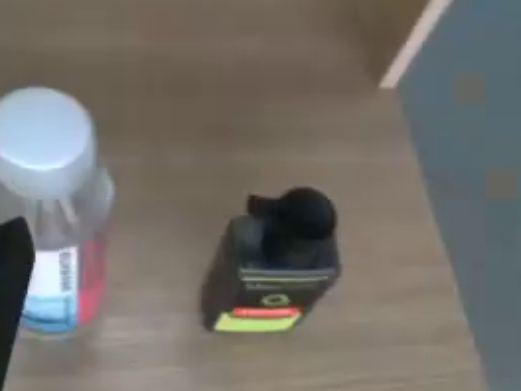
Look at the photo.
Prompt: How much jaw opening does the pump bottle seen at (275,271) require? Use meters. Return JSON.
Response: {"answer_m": 0.076}

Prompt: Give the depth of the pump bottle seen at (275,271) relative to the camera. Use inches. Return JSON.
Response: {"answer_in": 14.4}

